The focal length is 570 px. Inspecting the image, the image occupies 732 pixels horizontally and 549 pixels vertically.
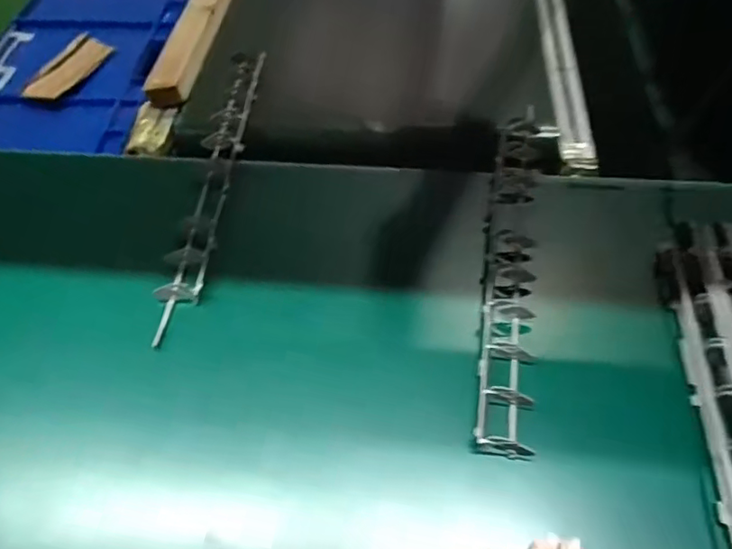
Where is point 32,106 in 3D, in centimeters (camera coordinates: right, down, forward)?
(-51.6, -26.0, 87.7)

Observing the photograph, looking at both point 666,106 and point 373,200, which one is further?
point 666,106

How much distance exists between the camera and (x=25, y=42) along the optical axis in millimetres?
994

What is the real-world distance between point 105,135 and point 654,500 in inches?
32.55

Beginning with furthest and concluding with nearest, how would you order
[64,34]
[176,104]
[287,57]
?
[64,34], [287,57], [176,104]

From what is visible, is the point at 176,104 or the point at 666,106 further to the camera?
the point at 666,106

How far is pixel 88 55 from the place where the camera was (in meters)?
0.935

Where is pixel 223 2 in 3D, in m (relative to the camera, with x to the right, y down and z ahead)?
(-0.223, -0.425, 0.885)

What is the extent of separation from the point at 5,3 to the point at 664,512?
54.43 inches

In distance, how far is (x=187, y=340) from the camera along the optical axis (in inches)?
24.08

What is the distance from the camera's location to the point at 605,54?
87.12 inches

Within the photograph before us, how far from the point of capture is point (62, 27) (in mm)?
984

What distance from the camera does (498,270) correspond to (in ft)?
1.916

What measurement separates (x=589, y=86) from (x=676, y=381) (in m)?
2.089

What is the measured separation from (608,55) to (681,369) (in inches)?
80.06

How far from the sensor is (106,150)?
2.742ft

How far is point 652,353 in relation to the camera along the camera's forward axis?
0.524 m

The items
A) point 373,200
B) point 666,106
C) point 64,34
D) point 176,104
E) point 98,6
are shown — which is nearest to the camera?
point 373,200

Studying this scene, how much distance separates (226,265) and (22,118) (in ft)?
1.676

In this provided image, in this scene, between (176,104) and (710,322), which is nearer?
(710,322)

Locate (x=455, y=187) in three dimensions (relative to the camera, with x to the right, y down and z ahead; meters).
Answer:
(0.101, -0.098, 0.640)

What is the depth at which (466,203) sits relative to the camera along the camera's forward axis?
0.637m

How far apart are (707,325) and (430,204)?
11.74 inches
